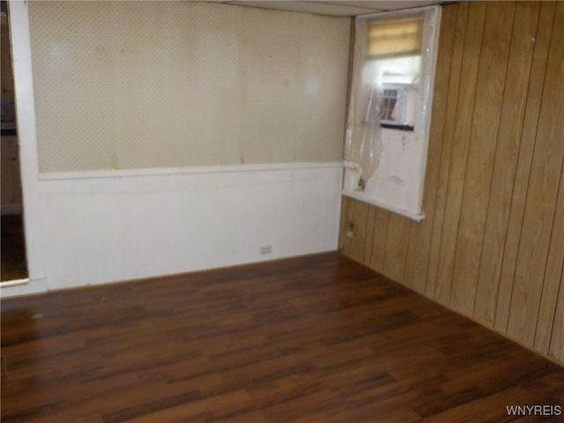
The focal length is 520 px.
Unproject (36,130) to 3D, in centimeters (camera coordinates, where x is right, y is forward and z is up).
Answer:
(-161, 340, 53)

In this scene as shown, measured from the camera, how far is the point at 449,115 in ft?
11.7

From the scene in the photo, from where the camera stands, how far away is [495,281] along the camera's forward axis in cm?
334

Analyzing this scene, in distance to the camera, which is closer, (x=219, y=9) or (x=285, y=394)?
(x=285, y=394)

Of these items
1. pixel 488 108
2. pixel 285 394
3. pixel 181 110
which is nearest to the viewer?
pixel 285 394

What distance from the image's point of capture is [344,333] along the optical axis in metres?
3.28

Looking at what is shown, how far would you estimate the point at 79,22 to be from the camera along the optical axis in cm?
340

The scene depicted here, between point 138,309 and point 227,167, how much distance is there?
1.31 metres

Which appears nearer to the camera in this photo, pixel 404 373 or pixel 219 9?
pixel 404 373

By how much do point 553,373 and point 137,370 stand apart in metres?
2.29

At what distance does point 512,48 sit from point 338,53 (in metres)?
1.62

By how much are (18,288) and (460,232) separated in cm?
306

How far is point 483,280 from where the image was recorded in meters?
3.43

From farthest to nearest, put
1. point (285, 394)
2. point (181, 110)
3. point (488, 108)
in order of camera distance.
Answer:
point (181, 110) → point (488, 108) → point (285, 394)

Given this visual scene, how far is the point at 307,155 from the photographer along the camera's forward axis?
4477 mm

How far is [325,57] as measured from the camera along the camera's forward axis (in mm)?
4352

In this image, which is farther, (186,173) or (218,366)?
(186,173)

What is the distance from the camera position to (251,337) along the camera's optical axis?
317cm

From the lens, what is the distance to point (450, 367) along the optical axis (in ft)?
9.58

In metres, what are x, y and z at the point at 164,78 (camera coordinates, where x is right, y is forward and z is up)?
(-0.85, 3.75, 0.96)

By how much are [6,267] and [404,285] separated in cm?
312

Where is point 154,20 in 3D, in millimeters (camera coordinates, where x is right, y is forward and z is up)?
(-893, 3631, 1338)

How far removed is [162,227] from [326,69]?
190 cm
